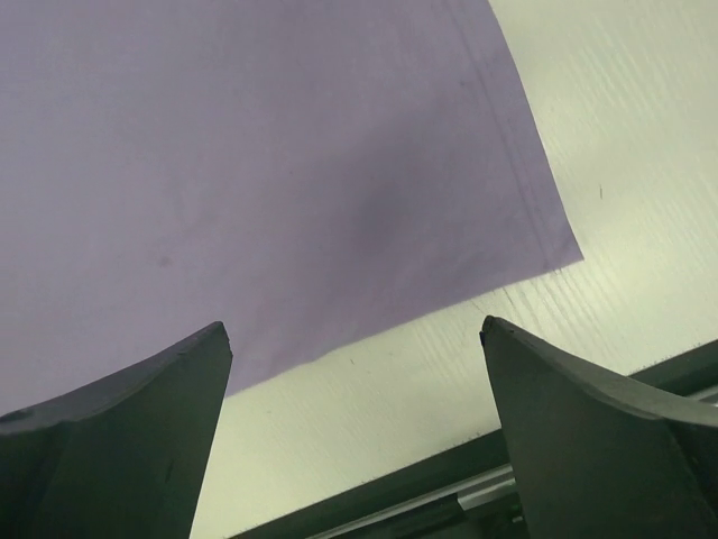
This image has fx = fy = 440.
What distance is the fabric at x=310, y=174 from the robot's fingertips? approx. 0.160 meters
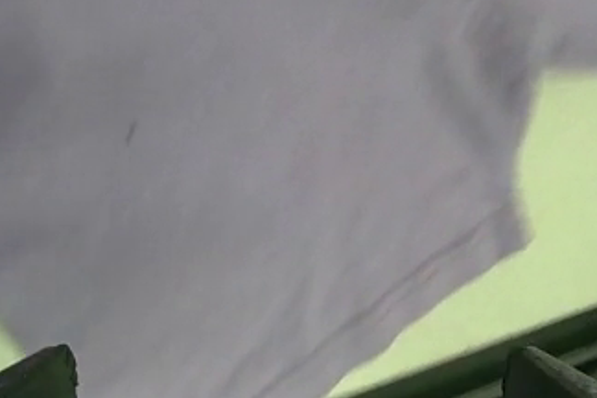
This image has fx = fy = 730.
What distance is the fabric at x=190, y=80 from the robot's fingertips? approx. 0.109 meters
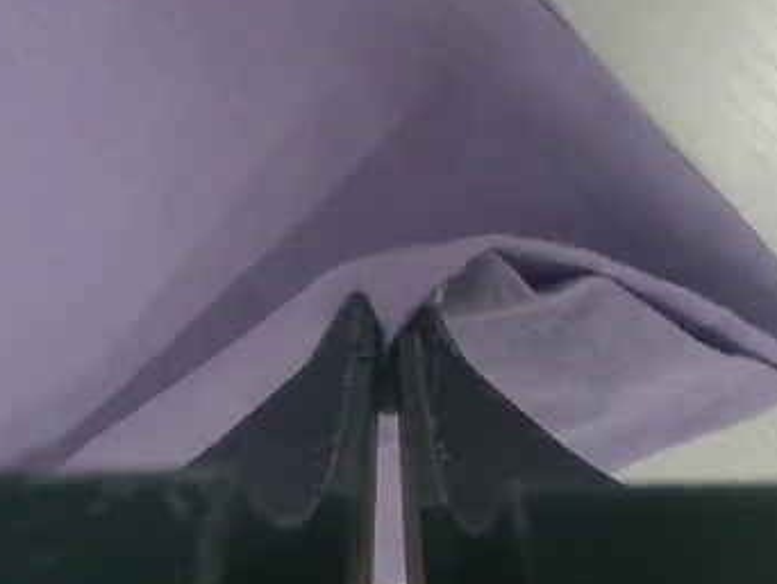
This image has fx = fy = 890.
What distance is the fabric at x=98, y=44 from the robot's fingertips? approx. 0.124 meters
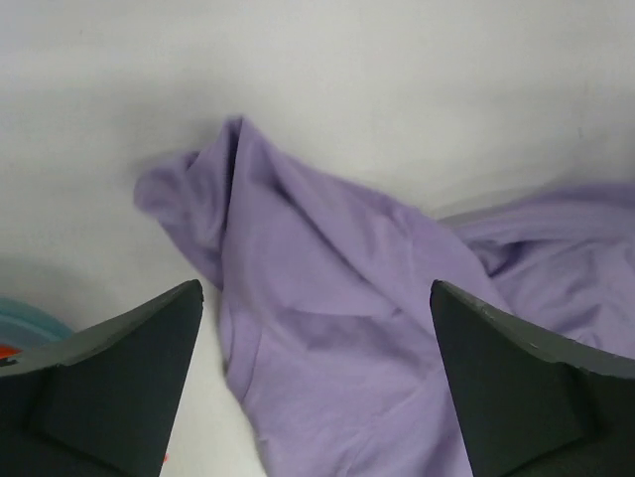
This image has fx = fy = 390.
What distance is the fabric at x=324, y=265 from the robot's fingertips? approx. 0.143 meters
